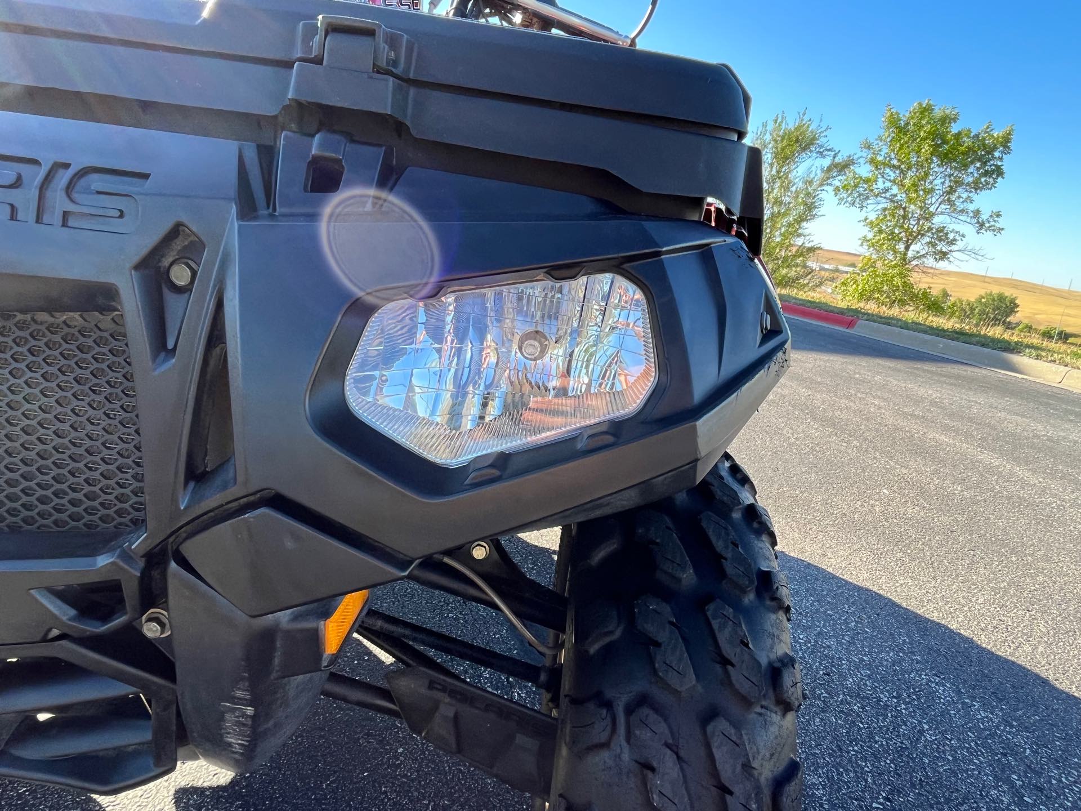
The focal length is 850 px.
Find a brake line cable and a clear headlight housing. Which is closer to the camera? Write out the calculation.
Brake line cable: at (500, 606), depth: about 76.2 cm
Clear headlight housing: at (503, 365), depth: about 57.3 cm
Depths: 57.3 < 76.2
Closer: clear headlight housing
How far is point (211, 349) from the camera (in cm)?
53.9
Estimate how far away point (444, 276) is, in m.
0.534
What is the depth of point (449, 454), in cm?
56.0
